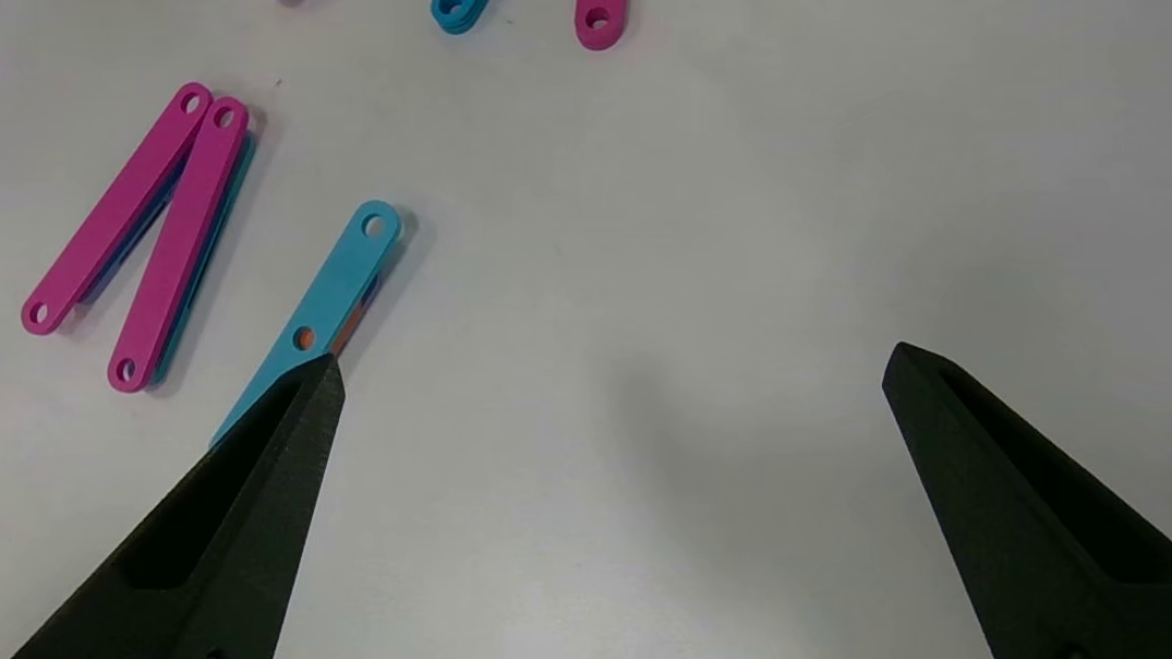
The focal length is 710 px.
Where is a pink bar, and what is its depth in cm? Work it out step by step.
Pixel: (140, 181)
Opposite edges: (31, 332), (206, 88)
Apparent span = sqrt((206 - 31)**2 + (332 - 88)**2) = 300 px
Real span ~ 12.9 cm
Depth = focal length * real span / apparent span = 710 * 12.9 / 300 = 30.5 cm
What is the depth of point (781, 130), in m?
0.244
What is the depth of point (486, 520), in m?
0.248
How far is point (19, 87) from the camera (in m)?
0.345
